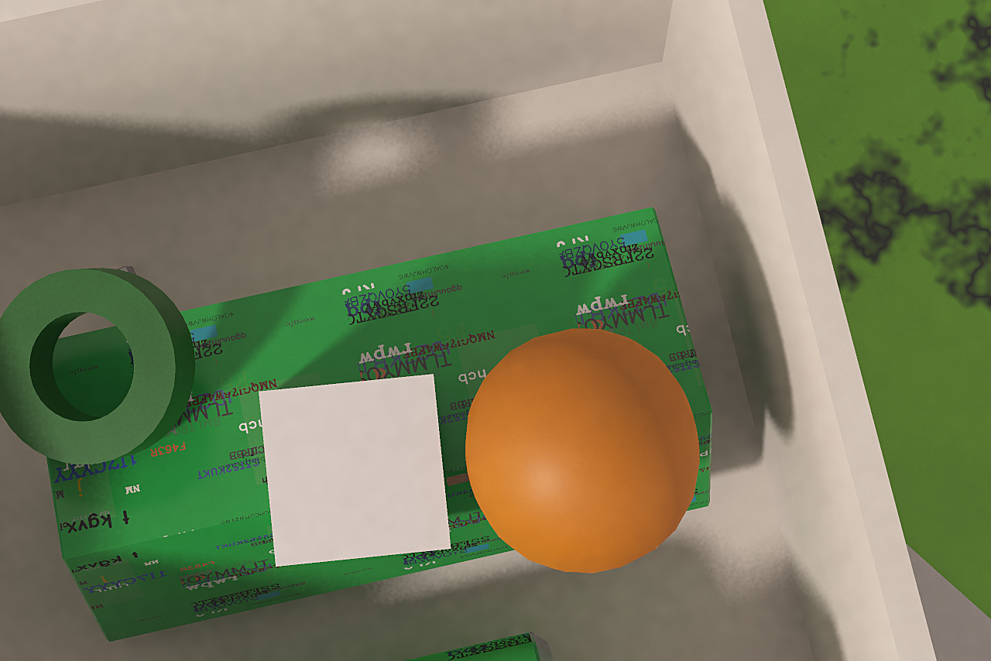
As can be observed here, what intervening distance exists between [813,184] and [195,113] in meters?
0.211

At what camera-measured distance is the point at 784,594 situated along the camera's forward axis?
888 millimetres

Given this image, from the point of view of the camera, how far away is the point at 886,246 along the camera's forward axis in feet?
3.011

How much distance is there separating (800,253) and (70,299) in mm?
214

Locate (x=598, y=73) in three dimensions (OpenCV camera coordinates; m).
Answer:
(0.035, -0.087, 0.924)

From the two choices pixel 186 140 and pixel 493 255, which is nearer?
pixel 493 255

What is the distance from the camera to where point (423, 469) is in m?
0.770

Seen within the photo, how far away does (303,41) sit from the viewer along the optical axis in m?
0.827

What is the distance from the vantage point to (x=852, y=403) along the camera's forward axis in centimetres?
73.1

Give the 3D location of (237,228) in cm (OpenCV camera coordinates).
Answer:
(-8.7, -3.4, 91.6)

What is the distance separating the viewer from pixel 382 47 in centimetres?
84.9

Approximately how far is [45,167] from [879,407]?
0.936 feet

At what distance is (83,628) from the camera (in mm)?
886

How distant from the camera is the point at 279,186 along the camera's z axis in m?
0.919

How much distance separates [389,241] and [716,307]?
112 mm

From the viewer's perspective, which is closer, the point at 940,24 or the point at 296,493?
the point at 296,493
